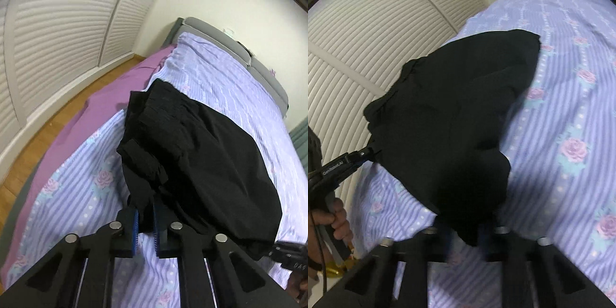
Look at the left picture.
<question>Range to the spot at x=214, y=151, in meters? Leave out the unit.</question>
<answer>0.183</answer>
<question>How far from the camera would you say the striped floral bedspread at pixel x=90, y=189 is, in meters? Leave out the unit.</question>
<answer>0.127</answer>
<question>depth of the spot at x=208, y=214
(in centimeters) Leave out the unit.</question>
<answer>13.4</answer>
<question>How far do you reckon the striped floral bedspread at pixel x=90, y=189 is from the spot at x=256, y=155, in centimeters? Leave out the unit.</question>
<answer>27.0</answer>
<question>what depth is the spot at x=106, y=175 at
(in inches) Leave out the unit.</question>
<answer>5.7</answer>
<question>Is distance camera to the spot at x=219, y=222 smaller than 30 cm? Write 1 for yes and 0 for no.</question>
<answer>1</answer>
